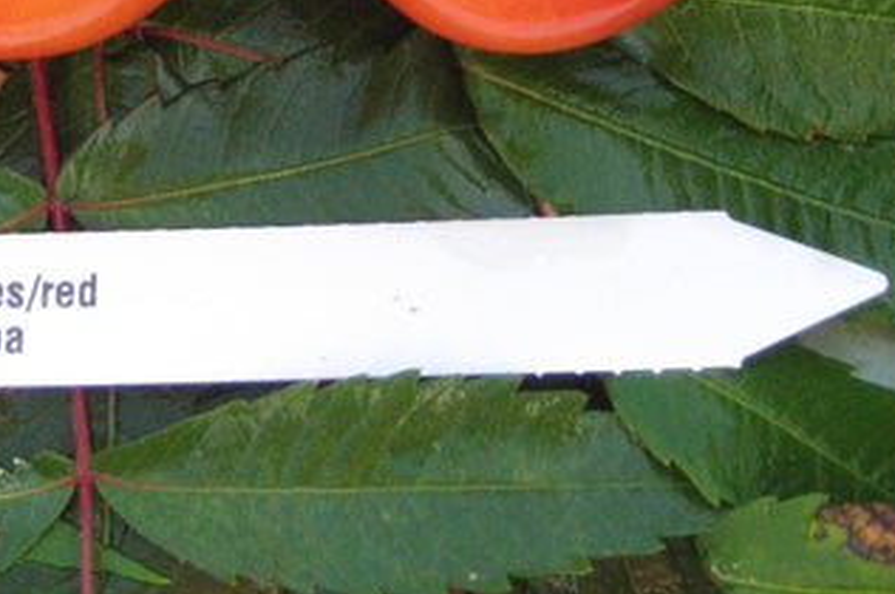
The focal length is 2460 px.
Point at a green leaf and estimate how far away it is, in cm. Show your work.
Position in the image: (395, 490)
Endpoints: (106, 485), (700, 513)
Apparent size = sqrt((700 - 106)^2 + (513 - 485)^2) = 595 px
Actual size ≈ 7.2 cm
Distance from the camera = focal length * actual size / apparent size = 2460 * 7.2 / 595 = 29.8 cm
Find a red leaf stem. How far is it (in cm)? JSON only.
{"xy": [83, 465], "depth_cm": 31.1}
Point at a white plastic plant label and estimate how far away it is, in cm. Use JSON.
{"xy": [298, 298], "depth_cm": 31.6}
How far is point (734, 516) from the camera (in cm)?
29.8
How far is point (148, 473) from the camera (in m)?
0.30
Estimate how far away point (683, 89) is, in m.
0.31
